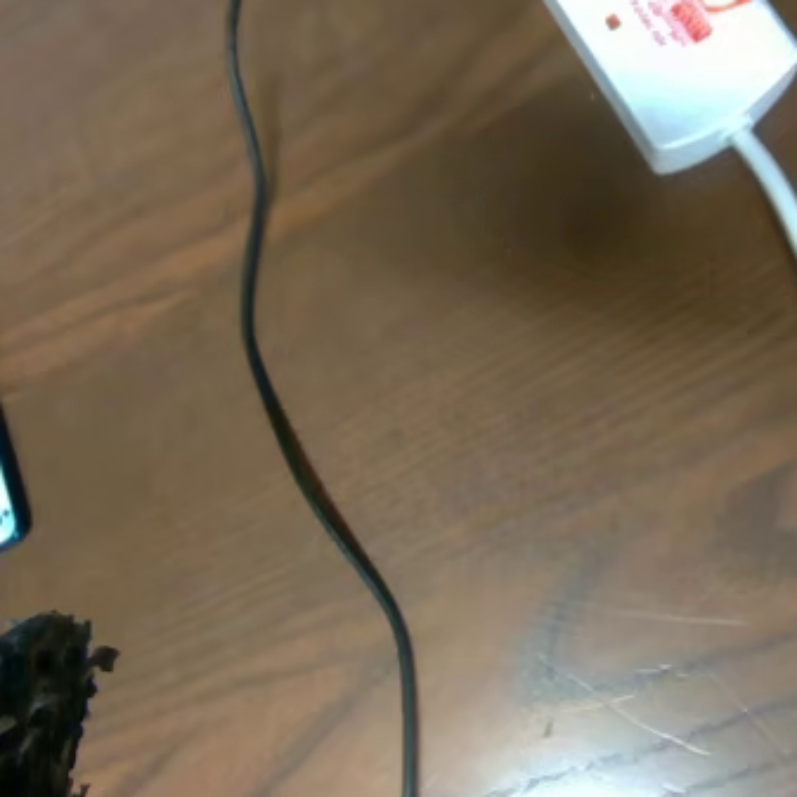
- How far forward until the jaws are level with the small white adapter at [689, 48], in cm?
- About 23.9 centimeters.
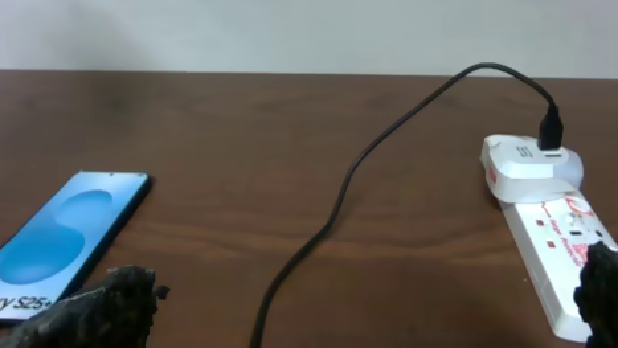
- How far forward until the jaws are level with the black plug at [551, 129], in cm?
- About 24.1 centimeters.
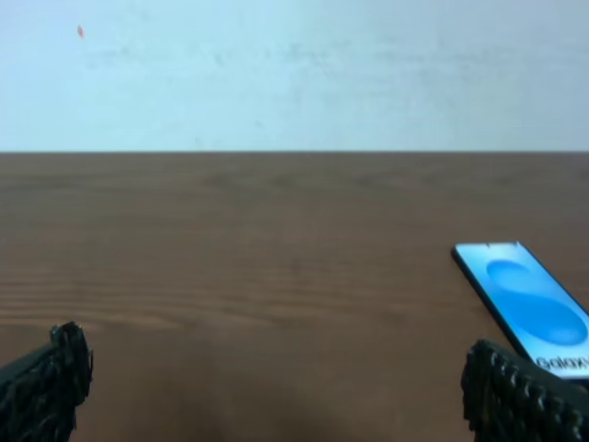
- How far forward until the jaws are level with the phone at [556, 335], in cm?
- About 16.3 centimeters.
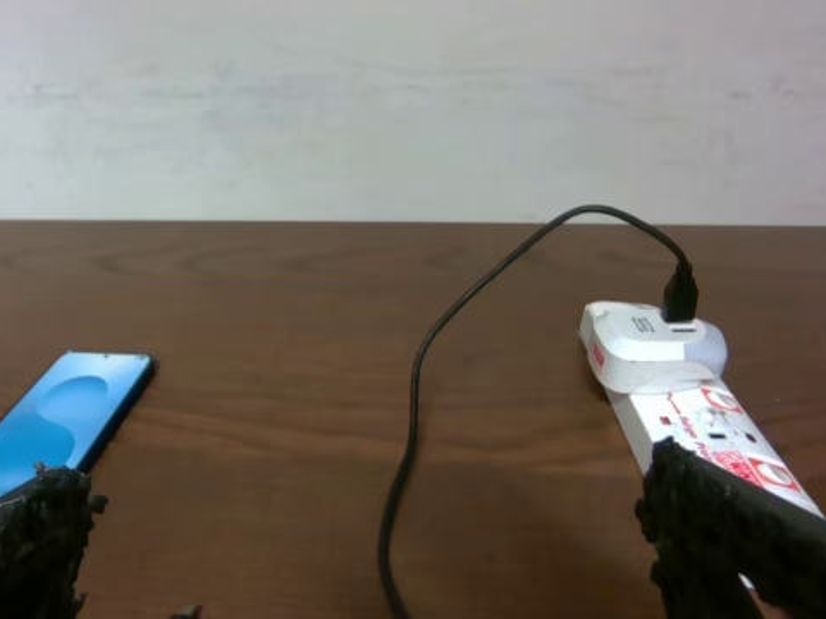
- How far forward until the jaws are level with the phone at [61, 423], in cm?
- About 21.1 centimeters.
